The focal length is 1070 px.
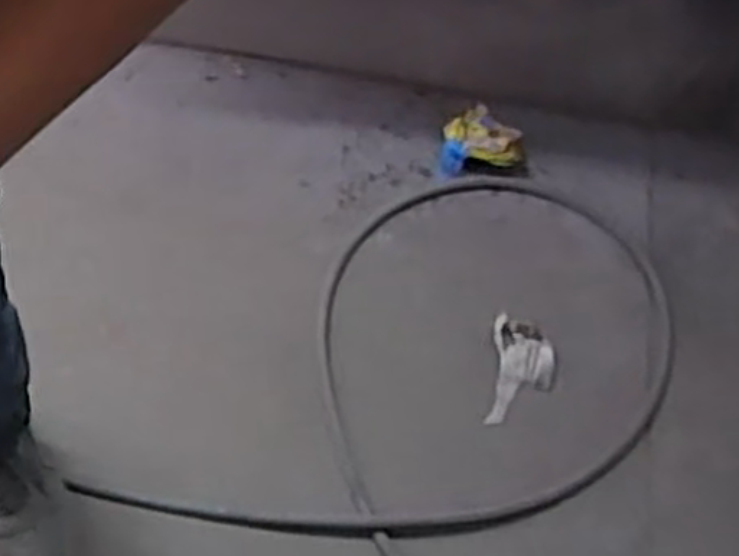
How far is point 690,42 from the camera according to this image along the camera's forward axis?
121.8 cm

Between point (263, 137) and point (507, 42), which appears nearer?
point (507, 42)

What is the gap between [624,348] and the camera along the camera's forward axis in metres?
1.319

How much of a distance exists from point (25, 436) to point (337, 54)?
661 millimetres

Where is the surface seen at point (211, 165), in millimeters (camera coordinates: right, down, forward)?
(-207, -148, 1385)

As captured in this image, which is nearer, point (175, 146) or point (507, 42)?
point (507, 42)

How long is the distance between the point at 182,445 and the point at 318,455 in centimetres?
15.5

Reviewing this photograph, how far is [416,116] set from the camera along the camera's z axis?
143.8cm

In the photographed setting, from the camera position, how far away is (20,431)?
113.9 centimetres

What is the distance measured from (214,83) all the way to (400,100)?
25.7cm

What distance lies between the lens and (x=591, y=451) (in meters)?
1.275

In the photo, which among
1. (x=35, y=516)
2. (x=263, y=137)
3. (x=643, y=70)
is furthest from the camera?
(x=263, y=137)

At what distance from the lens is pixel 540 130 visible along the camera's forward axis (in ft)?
4.927

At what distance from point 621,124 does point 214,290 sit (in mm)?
591

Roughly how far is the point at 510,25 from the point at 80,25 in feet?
2.737

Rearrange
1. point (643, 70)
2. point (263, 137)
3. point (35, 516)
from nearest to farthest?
point (35, 516), point (643, 70), point (263, 137)

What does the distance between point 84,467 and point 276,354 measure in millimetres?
258

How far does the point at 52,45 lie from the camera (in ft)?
1.397

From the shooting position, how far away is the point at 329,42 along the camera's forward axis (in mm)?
1433

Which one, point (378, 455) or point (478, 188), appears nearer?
point (378, 455)

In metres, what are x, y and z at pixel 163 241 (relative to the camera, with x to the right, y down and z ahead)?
(-0.255, -0.044, 1.308)

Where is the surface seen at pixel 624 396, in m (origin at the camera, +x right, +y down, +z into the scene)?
(0.282, 0.132, 1.289)

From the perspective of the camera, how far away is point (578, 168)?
1476 mm
